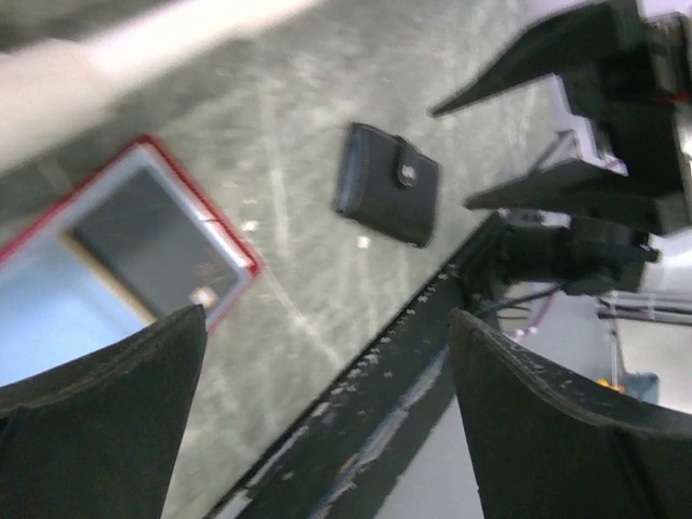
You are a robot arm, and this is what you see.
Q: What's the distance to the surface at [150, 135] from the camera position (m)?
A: The estimated depth of the surface at [150, 135] from the camera is 0.253 metres.
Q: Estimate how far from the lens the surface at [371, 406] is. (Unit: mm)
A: The range from the camera to the surface at [371, 406] is 381 millimetres.
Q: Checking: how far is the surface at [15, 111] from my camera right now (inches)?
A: The z-distance from the camera to the surface at [15, 111] is 6.3 inches.
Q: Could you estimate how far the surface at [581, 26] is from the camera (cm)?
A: The surface at [581, 26] is at a depth of 20.8 centimetres.
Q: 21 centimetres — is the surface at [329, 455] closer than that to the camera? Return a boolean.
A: False
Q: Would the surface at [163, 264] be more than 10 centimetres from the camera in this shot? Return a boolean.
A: True
